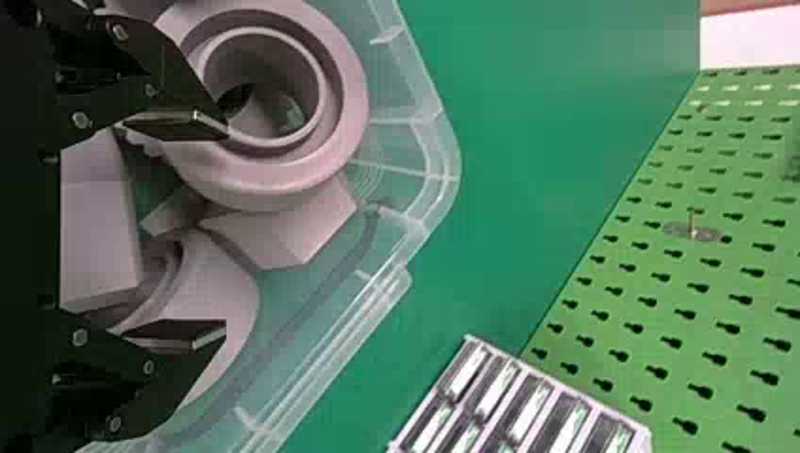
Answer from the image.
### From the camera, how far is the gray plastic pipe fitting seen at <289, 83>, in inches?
8.7 in

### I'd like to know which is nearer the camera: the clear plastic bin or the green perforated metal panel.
the clear plastic bin

